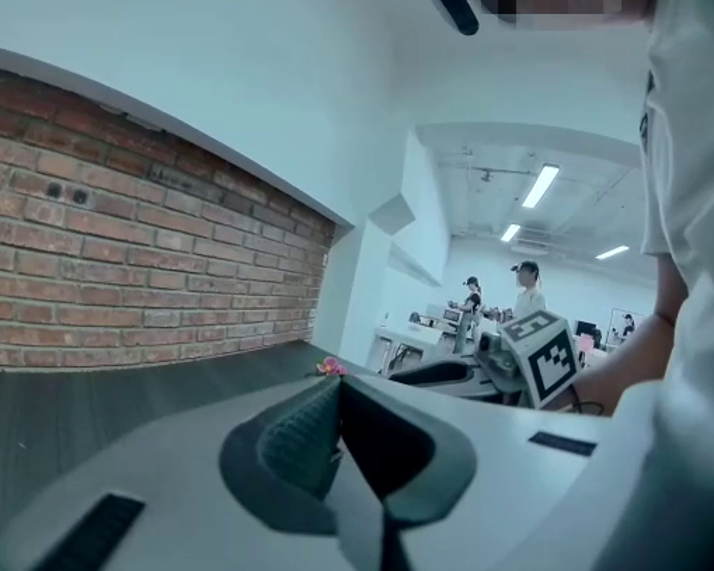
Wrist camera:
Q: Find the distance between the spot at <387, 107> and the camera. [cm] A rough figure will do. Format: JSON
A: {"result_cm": 115}
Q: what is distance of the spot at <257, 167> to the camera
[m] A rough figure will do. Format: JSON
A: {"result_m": 0.55}
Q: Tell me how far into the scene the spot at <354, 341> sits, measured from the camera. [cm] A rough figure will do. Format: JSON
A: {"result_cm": 124}
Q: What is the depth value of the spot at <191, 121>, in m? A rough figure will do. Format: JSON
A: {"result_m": 0.33}
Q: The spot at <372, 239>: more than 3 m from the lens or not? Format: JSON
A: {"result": false}
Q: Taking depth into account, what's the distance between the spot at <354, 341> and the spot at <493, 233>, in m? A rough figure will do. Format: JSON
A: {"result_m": 5.21}
